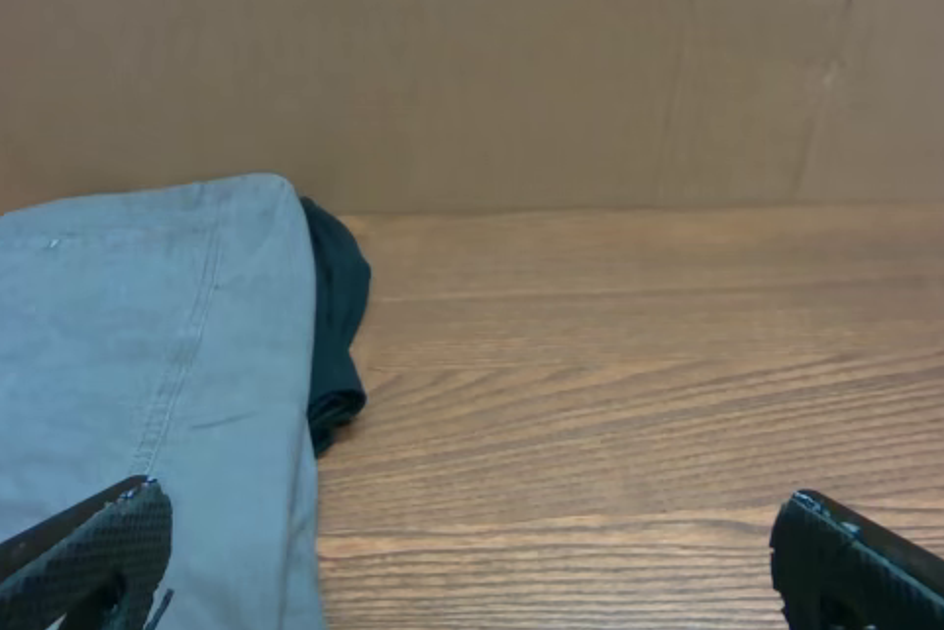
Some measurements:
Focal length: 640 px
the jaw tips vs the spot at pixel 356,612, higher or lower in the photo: higher
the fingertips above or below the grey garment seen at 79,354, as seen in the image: below
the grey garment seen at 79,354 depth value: 0.36 m
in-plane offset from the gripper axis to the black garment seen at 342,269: 0.10 m left and 0.12 m down
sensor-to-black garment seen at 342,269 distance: 0.46 m
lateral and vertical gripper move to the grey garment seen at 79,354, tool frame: 0.23 m left and 0.12 m down
